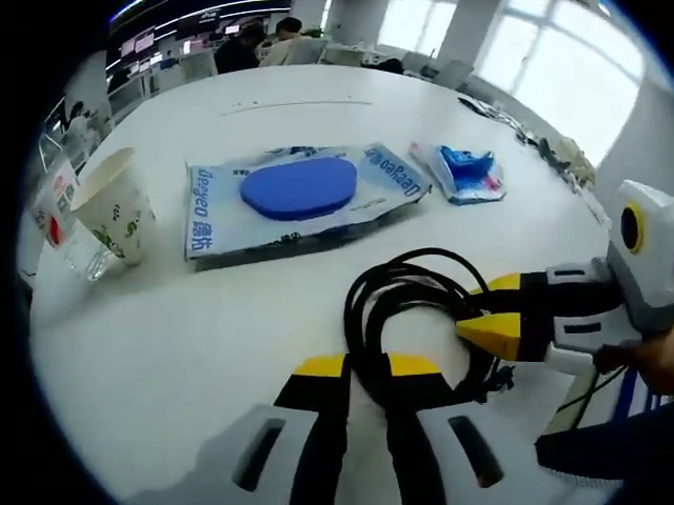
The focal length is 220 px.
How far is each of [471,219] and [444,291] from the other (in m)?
0.117

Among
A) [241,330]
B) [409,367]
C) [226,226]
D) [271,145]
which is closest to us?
[409,367]

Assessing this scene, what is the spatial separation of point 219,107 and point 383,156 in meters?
0.362

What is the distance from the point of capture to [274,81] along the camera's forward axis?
0.425 meters

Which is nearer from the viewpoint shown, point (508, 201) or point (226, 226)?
point (226, 226)

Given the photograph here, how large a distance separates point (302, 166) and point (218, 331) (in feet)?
0.529

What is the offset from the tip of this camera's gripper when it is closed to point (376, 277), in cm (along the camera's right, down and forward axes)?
(1.5, -3.9, 2.7)

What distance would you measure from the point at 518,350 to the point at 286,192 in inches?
7.99

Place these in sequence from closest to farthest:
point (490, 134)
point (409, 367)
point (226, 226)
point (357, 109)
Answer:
point (409, 367) → point (226, 226) → point (357, 109) → point (490, 134)

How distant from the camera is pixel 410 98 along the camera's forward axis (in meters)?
0.492

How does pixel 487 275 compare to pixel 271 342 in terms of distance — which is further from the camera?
pixel 487 275

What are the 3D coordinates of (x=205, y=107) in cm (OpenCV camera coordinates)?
(-31.6, -31.4, 29.5)

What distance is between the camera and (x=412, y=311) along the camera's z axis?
0.151 m

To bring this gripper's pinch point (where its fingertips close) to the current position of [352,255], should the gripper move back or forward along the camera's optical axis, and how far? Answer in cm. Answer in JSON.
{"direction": "forward", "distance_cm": 4.2}

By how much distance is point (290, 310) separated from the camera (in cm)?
13.4

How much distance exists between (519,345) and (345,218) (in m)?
0.152

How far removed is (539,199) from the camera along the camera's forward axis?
33.4cm

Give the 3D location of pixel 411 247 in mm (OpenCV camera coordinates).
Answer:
(44, -10, 182)

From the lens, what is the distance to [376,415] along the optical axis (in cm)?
10.8

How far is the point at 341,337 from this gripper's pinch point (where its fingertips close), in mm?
11

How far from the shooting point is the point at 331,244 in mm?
168

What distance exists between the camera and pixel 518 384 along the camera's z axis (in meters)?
0.129

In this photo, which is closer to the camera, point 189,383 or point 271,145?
point 189,383

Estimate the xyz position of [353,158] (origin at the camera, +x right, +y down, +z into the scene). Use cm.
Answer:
(-0.6, -11.0, 22.4)

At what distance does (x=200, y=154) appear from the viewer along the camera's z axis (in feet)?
0.676

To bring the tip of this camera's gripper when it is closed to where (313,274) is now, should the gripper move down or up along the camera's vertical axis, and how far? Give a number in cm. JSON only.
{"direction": "up", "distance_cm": 4.1}

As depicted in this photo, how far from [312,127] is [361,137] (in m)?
0.073
